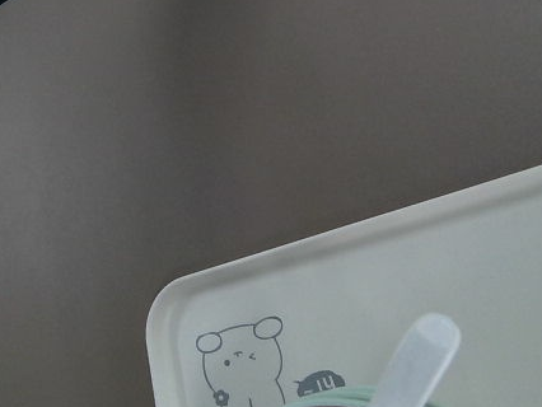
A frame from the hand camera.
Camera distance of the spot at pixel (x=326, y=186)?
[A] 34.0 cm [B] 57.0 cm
A

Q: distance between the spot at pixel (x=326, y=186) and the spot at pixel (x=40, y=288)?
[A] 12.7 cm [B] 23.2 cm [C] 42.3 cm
B

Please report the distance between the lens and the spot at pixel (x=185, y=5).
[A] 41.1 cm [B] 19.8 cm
A

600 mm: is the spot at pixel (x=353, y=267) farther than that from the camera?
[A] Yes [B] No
B

